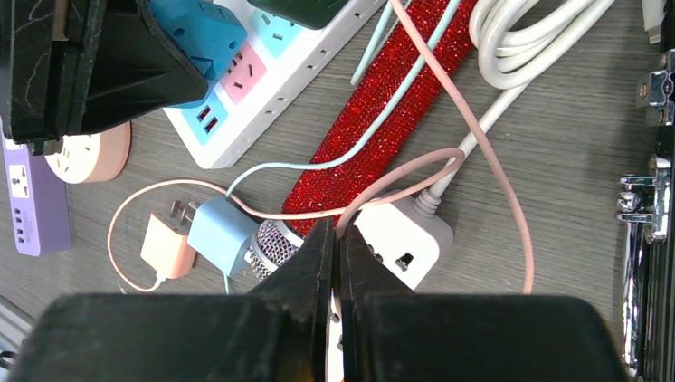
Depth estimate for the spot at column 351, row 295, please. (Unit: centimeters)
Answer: 8.0 cm
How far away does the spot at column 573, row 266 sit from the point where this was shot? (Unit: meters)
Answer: 0.200 m
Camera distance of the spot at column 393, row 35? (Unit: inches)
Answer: 7.9 in
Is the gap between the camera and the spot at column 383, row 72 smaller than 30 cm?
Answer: Yes
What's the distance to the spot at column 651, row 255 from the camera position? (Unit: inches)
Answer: 6.6 in
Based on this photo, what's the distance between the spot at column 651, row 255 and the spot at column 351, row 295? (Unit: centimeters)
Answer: 16.2 cm
